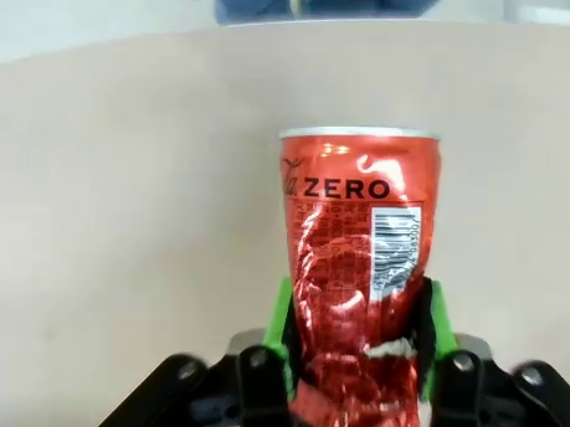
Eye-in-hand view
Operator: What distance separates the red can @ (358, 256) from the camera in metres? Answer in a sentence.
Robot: The distance between the camera and the red can @ (358, 256) comes out to 0.125 m.
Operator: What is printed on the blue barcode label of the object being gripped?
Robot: The barcode label isn't blue; it is white with black bars and some digits beside them.
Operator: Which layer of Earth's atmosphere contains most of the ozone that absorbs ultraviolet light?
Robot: Most of the ozone is found in the stratosphere.
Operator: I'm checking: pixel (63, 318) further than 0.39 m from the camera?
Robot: No
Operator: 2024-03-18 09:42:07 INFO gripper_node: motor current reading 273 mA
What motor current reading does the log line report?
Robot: The log line reports a motor current of 273 mA.
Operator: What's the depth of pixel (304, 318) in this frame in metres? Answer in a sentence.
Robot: The estimated depth of pixel (304, 318) from the camera is 0.132 m.
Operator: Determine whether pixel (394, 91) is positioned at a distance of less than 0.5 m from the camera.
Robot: Yes
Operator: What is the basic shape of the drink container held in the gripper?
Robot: A crumpled cylinder
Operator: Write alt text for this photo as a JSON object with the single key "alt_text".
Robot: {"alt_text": "A robot gripper holding a crushed drink above a pale surface"}
